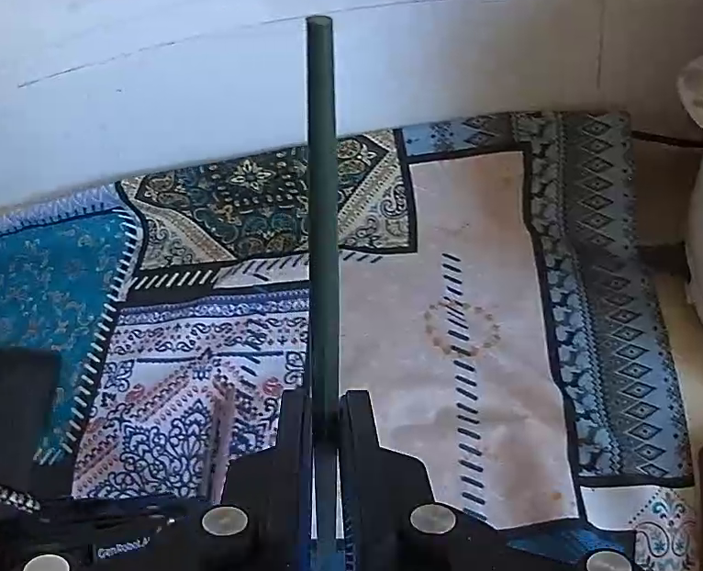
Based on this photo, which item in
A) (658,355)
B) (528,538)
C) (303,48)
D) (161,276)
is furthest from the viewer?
(161,276)

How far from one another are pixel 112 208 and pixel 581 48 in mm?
414

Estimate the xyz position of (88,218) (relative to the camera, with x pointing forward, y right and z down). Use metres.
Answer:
(0.492, -0.247, -0.062)

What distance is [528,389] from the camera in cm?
34.2

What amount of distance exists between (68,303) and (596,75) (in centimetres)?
47.8

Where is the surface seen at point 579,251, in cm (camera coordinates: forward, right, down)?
(39.2, 16.7, -2.4)

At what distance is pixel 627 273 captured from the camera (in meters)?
0.383

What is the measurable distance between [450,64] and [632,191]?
0.523ft

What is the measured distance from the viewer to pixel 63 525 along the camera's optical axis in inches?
7.77

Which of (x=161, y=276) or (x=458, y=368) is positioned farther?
(x=161, y=276)

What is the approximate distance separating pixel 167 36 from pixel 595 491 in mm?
411

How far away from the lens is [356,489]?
0.089 meters

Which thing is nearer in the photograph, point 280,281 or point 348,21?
point 348,21

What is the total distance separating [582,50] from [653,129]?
98mm

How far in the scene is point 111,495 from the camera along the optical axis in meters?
0.346

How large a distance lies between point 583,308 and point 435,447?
5.70 inches

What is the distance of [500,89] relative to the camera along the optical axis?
38.8 centimetres

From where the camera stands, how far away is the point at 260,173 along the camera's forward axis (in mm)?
441

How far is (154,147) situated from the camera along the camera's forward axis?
445 mm

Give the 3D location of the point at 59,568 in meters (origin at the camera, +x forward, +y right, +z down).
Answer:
(0.063, -0.039, 0.039)

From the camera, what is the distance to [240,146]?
17.41 inches

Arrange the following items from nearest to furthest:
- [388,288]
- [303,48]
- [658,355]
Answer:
[658,355]
[303,48]
[388,288]
